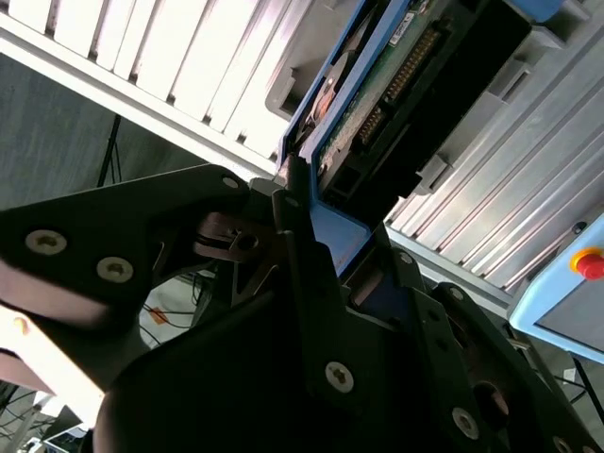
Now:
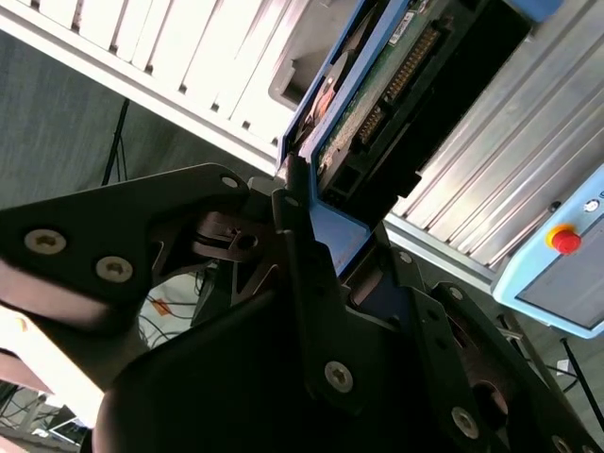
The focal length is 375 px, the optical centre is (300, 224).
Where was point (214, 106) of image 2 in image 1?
[206, 118]
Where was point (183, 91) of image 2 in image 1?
[171, 101]
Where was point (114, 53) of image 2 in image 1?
[94, 60]
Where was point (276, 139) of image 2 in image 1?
[273, 152]
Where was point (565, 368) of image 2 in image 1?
[572, 378]
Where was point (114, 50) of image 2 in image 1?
[94, 57]
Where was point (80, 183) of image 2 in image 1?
[75, 188]
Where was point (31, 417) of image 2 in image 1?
[27, 426]
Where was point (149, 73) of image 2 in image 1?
[133, 82]
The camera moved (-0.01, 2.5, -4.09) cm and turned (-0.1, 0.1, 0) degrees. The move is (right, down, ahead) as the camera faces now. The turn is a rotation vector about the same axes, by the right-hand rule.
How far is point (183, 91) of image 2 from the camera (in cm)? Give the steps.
In image 1: (171, 101)
Lens distortion: small
With the camera's turn undone = (171, 101) rotated by (0.1, -0.1, 0) degrees = (170, 100)
Shift in x = 170 − 183 = -13 px
Pixels from centre = 170 − 300 = -130 px
Depth = (focal length × move right − pixels from centre × move ahead) ÷ shift = (375 × (-0.01) − (-130) × (-4.09)) ÷ (-13) = (-3.75 − 531.7) ÷ (-13) = -535.45 ÷ (-13) = 41.2 cm
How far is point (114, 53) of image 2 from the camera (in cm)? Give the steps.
In image 1: (94, 60)
Lens distortion: small
With the camera's turn undone = (94, 60) rotated by (0.1, -0.1, 0) degrees = (93, 59)
Shift in x = 93 − 114 = -21 px
Pixels from centre = 93 − 300 = -207 px
Depth = (focal length × move right − pixels from centre × move ahead) ÷ shift = (375 × (-0.01) − (-207) × (-4.09)) ÷ (-21) = (-3.75 − 846.63) ÷ (-21) = -850.38 ÷ (-21) = 40.5 cm
